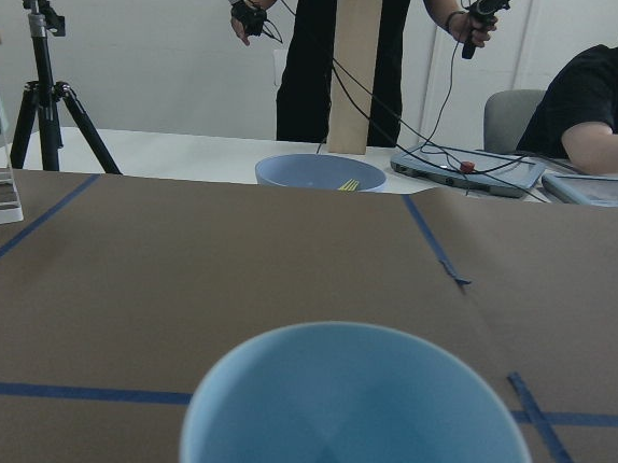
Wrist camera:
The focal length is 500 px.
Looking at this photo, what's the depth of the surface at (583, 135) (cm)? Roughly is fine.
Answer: 121 centimetres
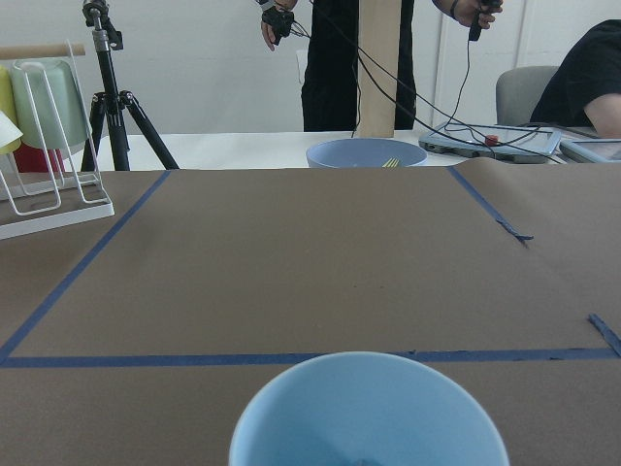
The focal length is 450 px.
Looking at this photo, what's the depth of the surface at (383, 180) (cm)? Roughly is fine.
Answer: 59 centimetres
